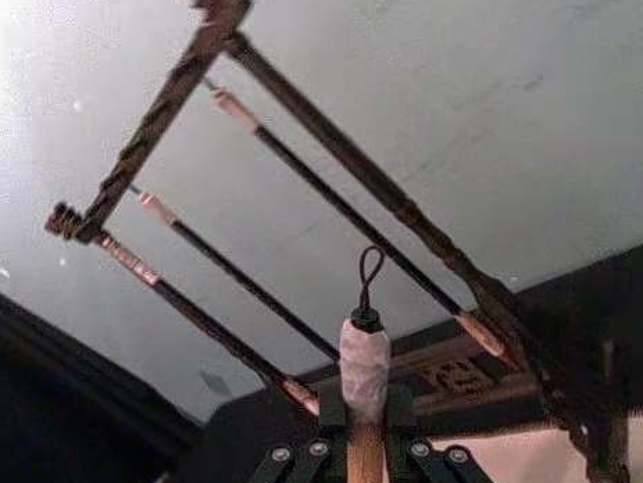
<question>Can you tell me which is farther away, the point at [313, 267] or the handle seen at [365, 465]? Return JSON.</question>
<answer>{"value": "point at [313, 267]"}</answer>
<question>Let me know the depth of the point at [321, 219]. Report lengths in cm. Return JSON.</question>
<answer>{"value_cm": 56.4}</answer>
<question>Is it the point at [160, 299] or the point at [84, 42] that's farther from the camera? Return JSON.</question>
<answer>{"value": "point at [160, 299]"}</answer>
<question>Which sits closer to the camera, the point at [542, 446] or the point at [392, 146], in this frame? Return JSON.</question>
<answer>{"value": "point at [542, 446]"}</answer>
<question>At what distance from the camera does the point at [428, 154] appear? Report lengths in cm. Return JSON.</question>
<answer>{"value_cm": 45.7}</answer>
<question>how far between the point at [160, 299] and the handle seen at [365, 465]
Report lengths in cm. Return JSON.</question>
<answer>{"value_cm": 71.6}</answer>
